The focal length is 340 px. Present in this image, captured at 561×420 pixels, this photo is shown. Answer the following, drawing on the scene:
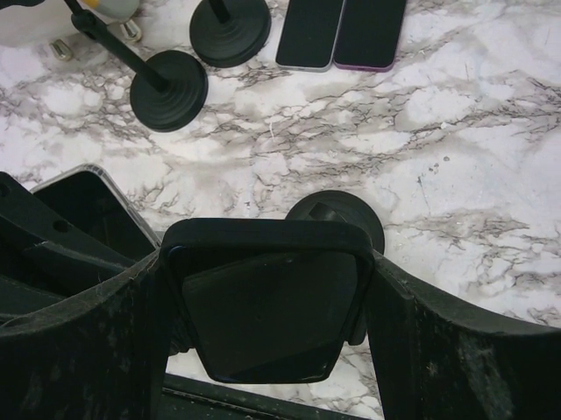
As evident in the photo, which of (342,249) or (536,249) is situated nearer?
(342,249)

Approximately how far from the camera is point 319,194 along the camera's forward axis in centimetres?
37.4

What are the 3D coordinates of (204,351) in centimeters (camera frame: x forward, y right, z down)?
(15.6, -3.6, 6.3)

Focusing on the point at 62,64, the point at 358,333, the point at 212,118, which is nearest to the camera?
the point at 358,333

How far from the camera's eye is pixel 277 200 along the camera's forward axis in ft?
1.317

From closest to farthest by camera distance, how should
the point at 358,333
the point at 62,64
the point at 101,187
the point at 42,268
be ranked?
the point at 358,333, the point at 42,268, the point at 101,187, the point at 62,64

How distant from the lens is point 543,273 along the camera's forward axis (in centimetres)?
32.2

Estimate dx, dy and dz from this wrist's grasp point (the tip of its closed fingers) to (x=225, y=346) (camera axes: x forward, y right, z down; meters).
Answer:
(0.005, -0.020, 0.041)

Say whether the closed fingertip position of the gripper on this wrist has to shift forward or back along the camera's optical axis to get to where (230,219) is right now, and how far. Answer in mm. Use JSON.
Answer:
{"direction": "back", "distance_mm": 36}

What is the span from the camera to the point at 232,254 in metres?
0.113

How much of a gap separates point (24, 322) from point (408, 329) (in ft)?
0.290

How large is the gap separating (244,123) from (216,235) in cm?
34.1

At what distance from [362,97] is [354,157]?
0.234 feet

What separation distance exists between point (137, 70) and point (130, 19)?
0.126m

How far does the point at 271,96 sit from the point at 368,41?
129 mm

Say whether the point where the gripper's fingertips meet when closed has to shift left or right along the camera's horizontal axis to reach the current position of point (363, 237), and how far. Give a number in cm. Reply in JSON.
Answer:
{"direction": "right", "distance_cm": 3.2}

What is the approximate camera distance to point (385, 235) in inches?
14.36

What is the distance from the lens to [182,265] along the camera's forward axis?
11.5 centimetres

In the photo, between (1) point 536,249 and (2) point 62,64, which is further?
(2) point 62,64

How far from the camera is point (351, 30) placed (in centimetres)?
40.1

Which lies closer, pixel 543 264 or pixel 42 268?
pixel 42 268

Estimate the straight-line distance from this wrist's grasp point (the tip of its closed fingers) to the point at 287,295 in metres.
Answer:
0.025

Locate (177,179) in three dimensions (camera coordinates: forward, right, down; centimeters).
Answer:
(44.0, -13.6, -4.2)

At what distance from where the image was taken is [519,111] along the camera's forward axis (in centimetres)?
34.9

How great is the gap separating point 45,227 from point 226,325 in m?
0.108

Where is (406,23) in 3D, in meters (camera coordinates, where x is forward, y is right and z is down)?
(0.394, 0.142, -0.220)

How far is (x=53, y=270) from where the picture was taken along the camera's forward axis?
177mm
